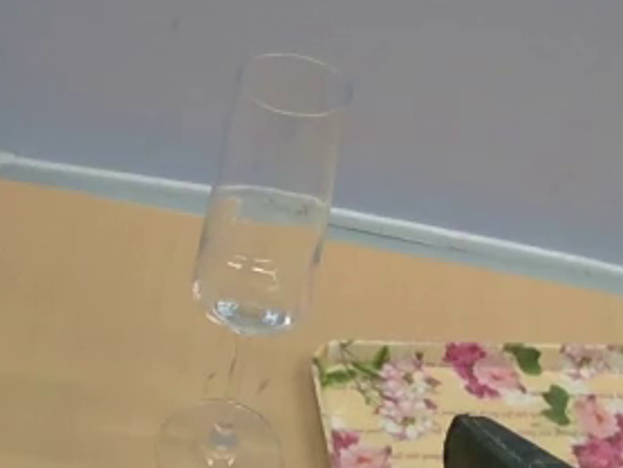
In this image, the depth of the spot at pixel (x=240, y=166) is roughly 373 millimetres.
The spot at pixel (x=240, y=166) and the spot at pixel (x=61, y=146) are 368 millimetres apart.
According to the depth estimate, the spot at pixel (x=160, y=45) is 644 millimetres from the camera.
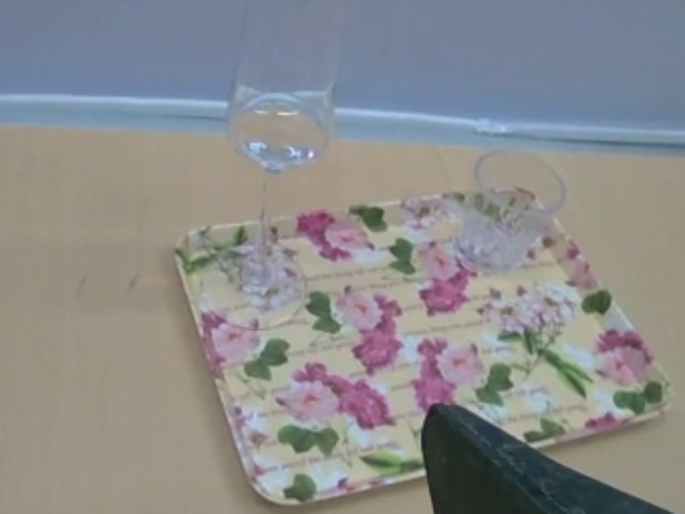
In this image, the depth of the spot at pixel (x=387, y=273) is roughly 573 millimetres.
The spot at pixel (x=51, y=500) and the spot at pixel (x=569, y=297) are 387 millimetres apart.
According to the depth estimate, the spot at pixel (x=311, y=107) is 422 millimetres from the camera.
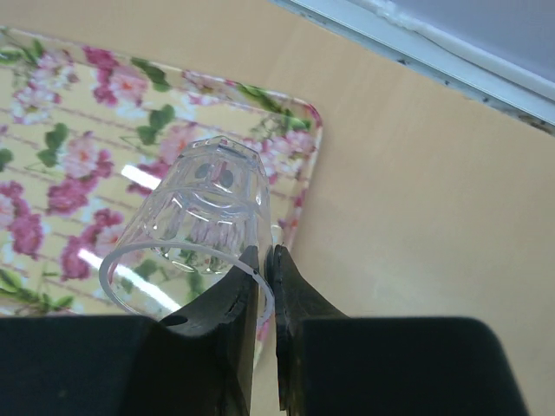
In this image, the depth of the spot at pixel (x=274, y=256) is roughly 127 millimetres.
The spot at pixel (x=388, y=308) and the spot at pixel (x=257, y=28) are 241 millimetres apart.
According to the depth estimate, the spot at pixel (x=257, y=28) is 275 millimetres from the camera.
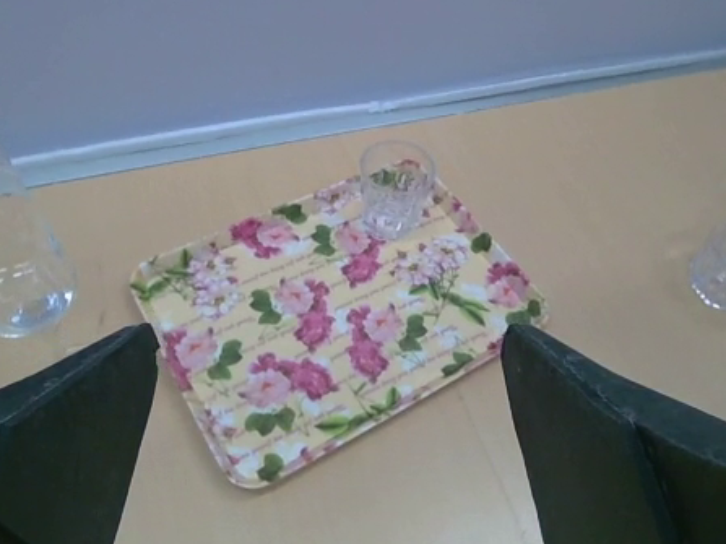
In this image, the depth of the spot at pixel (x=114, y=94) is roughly 581 millimetres.
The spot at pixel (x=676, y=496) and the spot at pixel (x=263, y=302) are 465 millimetres apart.
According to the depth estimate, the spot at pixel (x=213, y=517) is 427 millimetres from the camera.
